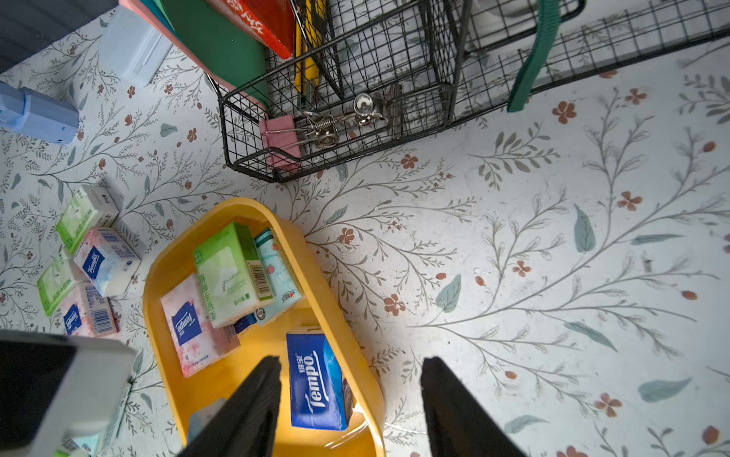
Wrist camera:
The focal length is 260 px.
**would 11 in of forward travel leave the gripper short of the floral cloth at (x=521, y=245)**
no

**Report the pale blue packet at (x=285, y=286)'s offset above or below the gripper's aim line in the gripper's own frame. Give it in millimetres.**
72 mm down

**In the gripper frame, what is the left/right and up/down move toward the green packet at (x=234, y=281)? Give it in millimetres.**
106 mm to the left / 55 mm down

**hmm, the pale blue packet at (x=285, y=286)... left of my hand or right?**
left

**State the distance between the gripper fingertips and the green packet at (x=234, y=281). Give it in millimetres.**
167 mm

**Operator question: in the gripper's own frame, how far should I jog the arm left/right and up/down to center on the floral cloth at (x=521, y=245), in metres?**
0.141 m to the right / 0.024 m down

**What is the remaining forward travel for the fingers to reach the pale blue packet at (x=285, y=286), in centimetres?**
13.2 cm

